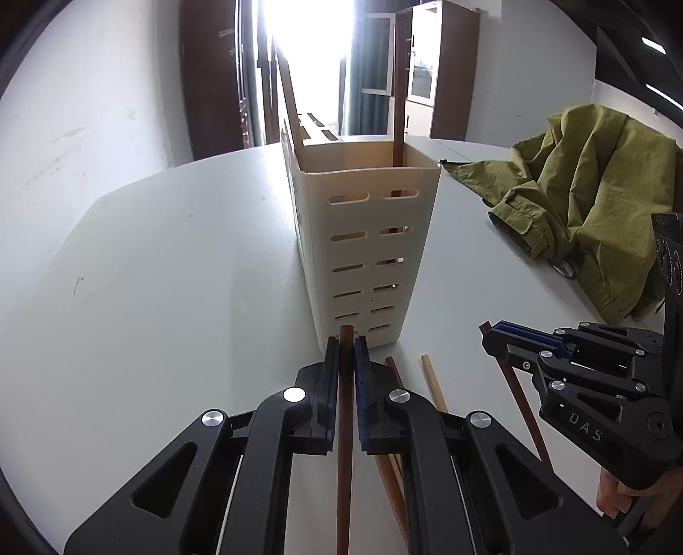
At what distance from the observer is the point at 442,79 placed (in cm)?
158.9

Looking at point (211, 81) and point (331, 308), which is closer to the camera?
point (331, 308)

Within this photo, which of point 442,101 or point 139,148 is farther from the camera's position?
point 442,101

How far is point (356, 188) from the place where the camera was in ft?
0.397

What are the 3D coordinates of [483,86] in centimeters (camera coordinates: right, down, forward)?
(119.2, -170.2, 155.4)

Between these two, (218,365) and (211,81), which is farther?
(211,81)

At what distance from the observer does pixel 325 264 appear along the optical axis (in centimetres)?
15.1

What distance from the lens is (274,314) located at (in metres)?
0.263

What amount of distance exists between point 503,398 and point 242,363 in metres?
0.246

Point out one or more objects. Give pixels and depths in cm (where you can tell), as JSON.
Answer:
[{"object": "dark brown chopstick", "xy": [344, 448], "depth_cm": 10.5}, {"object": "white table", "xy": [171, 278], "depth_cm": 29.5}, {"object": "cream slotted utensil holder", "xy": [367, 239], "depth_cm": 14.6}, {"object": "olive green jacket", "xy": [598, 192]}]

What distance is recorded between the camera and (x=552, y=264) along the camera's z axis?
0.333m

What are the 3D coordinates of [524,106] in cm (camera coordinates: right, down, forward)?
(162.5, -159.9, 155.0)

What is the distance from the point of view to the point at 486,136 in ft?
5.917

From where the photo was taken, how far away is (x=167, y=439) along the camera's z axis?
0.158 m

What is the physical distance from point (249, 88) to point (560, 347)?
10.401 feet

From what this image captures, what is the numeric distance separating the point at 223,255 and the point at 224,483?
322mm

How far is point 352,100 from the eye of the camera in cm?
248.9

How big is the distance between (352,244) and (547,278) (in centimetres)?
34.6
